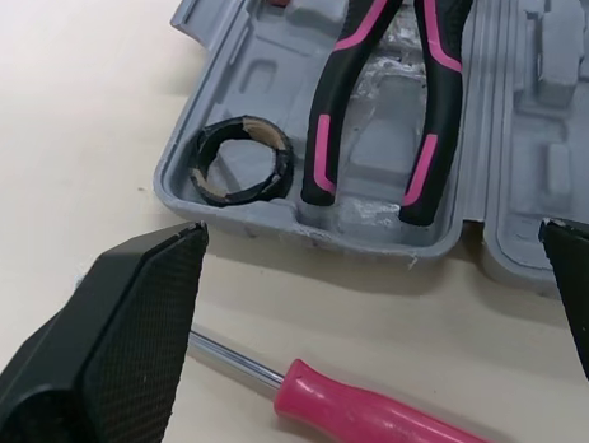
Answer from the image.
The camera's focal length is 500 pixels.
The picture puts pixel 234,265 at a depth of 20.9 cm.
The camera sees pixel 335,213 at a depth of 20.2 cm.
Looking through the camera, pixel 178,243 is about 8.5 cm away.
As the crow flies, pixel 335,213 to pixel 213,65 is 9.1 cm.
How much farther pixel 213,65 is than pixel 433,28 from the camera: 4.7 cm.
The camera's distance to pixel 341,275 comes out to 20.0 cm.
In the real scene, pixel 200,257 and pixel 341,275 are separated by 10.9 cm, point to point.
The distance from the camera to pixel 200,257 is 9.8 cm.
